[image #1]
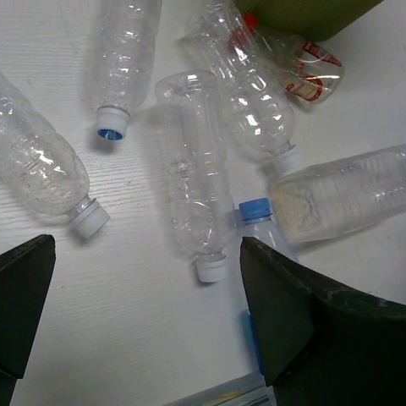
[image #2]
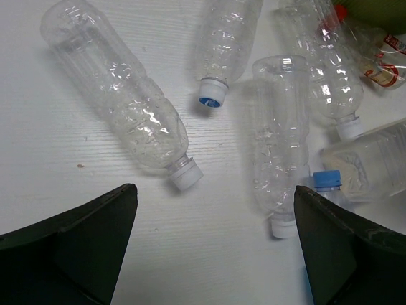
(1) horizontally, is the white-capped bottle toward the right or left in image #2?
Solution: Right
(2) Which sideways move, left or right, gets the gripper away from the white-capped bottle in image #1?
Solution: Right
